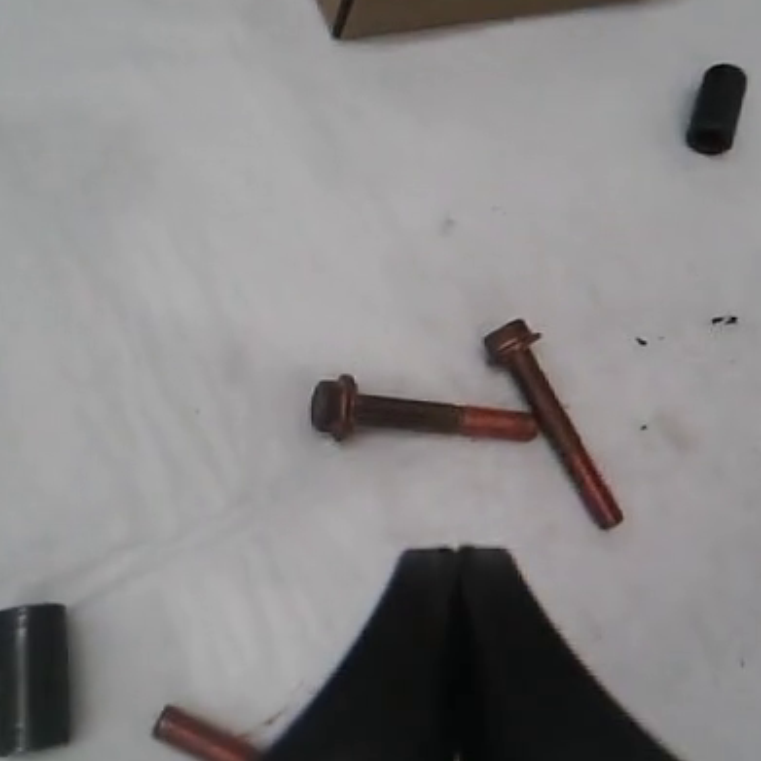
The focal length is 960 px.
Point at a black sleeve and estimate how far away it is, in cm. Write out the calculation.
Pixel: (28, 676)
Opposite edges: (28, 606), (32, 752)
Span in pixels = sqrt((32 - 28)**2 + (752 - 606)**2) = 146 px
Actual span ~ 3.3 cm
Depth = focal length * actual span / span in pixels = 960 * 3.3 / 146 = 21.7 cm
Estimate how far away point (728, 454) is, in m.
0.339
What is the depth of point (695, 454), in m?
0.334
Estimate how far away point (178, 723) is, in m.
0.244
